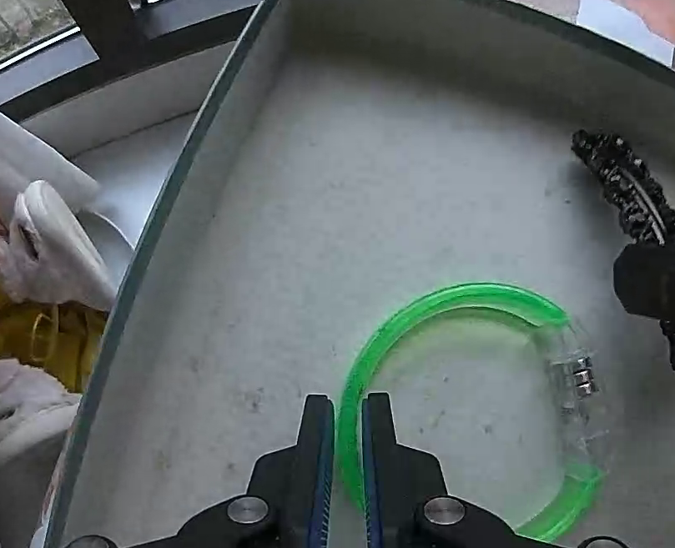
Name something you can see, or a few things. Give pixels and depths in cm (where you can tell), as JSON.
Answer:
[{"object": "shallow grey box", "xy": [259, 40], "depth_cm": 13.8}, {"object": "clip", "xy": [628, 187], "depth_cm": 14.1}, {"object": "green translucent bracelet", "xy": [460, 302]}]

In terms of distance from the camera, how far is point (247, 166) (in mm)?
159

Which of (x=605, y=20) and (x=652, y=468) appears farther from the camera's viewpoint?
(x=605, y=20)

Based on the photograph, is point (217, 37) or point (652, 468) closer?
point (652, 468)

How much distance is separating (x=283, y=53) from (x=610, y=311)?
0.441ft

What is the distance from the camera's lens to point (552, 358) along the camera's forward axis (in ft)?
0.46

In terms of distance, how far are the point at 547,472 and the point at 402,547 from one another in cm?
8.1

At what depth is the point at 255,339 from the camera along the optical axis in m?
0.15

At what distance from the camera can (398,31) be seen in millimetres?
155

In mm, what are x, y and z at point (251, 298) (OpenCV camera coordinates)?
(-25, 7, 150)

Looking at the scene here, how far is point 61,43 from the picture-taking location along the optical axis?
642mm

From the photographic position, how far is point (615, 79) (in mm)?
142

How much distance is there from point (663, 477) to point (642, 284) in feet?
0.23

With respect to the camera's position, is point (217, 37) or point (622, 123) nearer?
point (622, 123)

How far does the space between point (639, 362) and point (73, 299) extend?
64.2 cm

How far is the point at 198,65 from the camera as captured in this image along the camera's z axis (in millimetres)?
718

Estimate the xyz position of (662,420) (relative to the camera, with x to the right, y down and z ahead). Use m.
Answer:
(0.105, 0.047, 0.137)

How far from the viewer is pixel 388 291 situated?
0.15 meters
